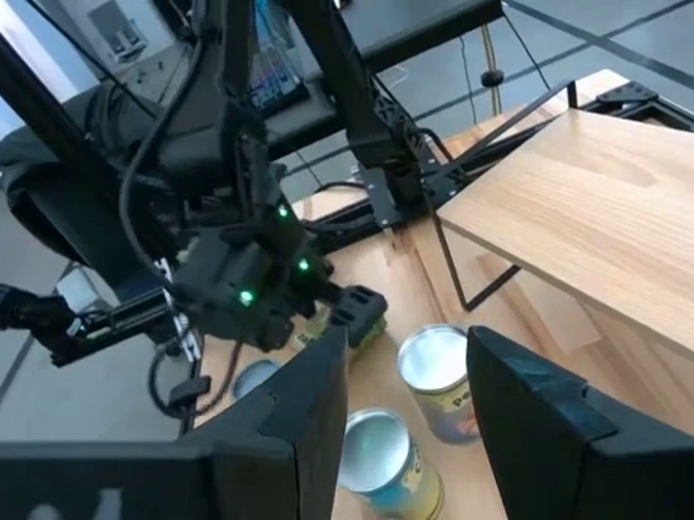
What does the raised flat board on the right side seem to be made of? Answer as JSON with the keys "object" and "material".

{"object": "raised board", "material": "wood"}

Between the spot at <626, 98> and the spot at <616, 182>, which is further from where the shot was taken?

The spot at <626, 98> is the farther one.

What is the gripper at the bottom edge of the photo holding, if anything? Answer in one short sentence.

The gripper's jaws are open and don't seem to be holding anything.

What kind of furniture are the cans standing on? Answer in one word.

Table

